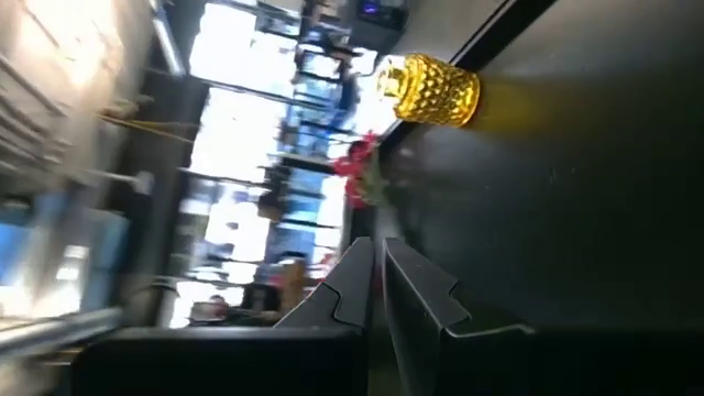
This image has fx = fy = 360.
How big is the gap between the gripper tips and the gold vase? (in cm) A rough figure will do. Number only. 29
